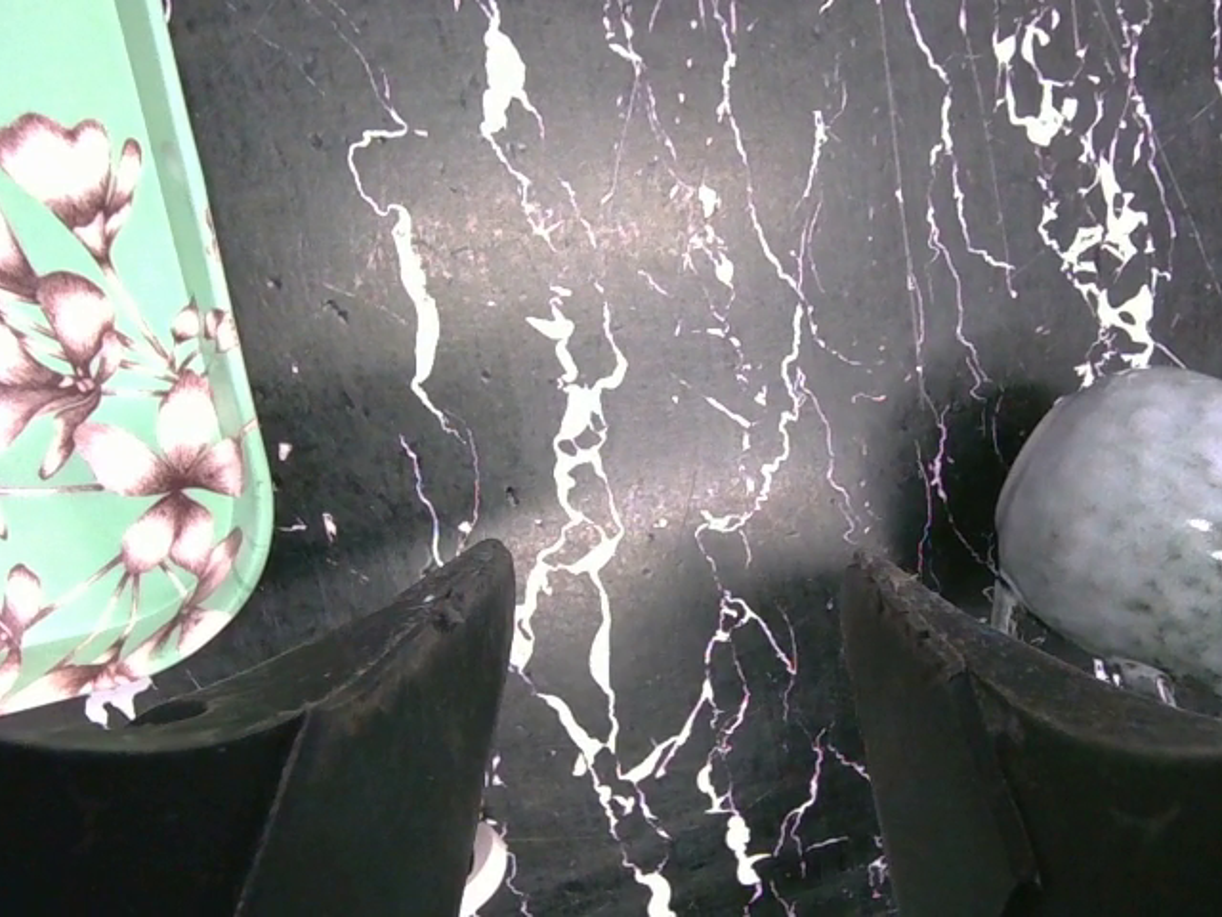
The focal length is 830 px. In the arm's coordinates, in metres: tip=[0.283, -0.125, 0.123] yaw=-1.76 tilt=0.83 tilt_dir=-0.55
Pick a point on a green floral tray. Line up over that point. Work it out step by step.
Green floral tray: at (81, 476)
Where the gripper would land: (552, 485)
Error right in the image ≈ -0.120 m
Error up in the image ≈ 0.008 m
Image right, in the arm's axes = (cos(yaw), sin(yaw)) = (cos(-1.76), sin(-1.76)) = (-0.188, -0.982)
Image up, in the arm's axes = (-sin(yaw), cos(yaw)) = (0.982, -0.188)
Move = error right × image right + error up × image up = -0.120 × (-0.188, -0.982) + 0.008 × (0.982, -0.188) = (0.030, 0.116) m
Target = tip + move = (0.283, -0.125) + (0.030, 0.116) = (0.313, -0.009) m
Length of the move = √(0.030² + 0.116²) = 0.120 m
Lined up to begin with (within 0.02 m)? 0.120 ≥ 0.02, so no
